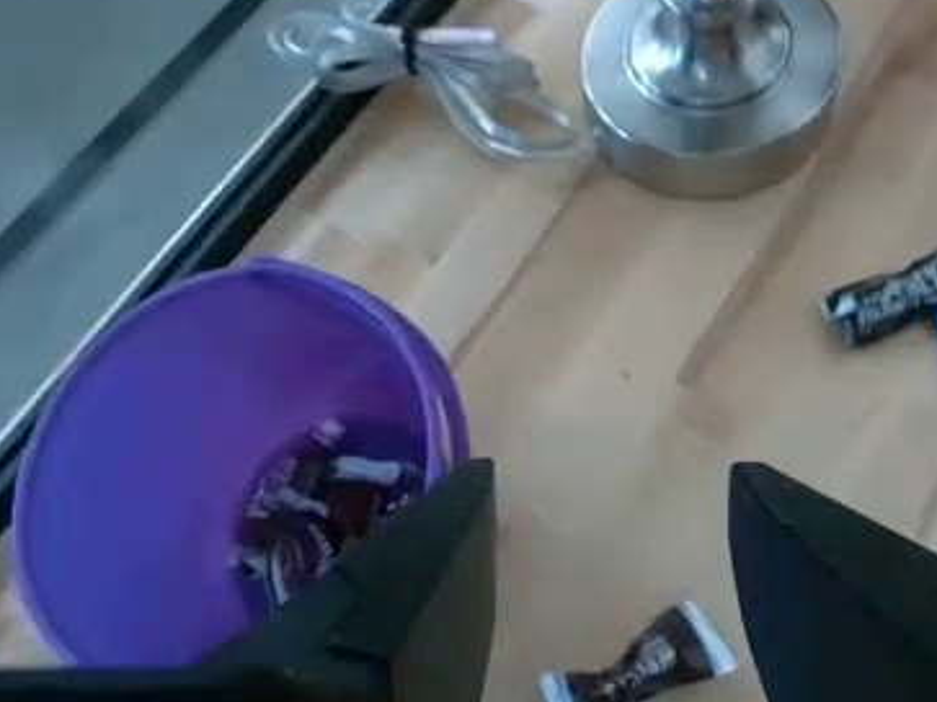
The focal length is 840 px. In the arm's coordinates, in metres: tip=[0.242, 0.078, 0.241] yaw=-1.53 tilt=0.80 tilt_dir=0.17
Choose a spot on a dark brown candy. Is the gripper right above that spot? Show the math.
Dark brown candy: at (633, 672)
Where the gripper would land: (648, 659)
Error right in the picture ≈ -0.006 m
Error up in the picture ≈ -0.005 m
Picture right, in the arm's axes = (cos(yaw), sin(yaw)) = (cos(-1.53), sin(-1.53)) = (0.041, -0.999)
Picture up, in the arm's axes = (-sin(yaw), cos(yaw)) = (0.999, 0.041)
Move = error right · picture right + error up · picture up = -0.006 · (0.041, -0.999) + (-0.005) · (0.999, 0.041) = (-0.005, 0.006) m
New position = tip + move = (0.242, 0.078) + (-0.005, 0.006) = (0.237, 0.084) m
Distance to move = √((-0.005)² + 0.006²) = 0.008 m
Lined up (within 0.02 m)? 0.008 < 0.02, so yes
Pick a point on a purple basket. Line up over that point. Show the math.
Purple basket: at (132, 486)
Where the gripper would land: (648, 659)
Error right in the picture ≈ -0.193 m
Error up in the picture ≈ 0.061 m
Picture right, in the arm's axes = (cos(yaw), sin(yaw)) = (cos(-1.53), sin(-1.53)) = (0.041, -0.999)
Picture up, in the arm's axes = (-sin(yaw), cos(yaw)) = (0.999, 0.041)
Move = error right · picture right + error up · picture up = -0.193 · (0.041, -0.999) + 0.061 · (0.999, 0.041) = (0.053, 0.195) m
New position = tip + move = (0.242, 0.078) + (0.053, 0.195) = (0.295, 0.273) m
Distance to move = √(0.053² + 0.195²) = 0.202 m
Lined up before moving (within 0.02 m)? 0.202 ≥ 0.02, so no
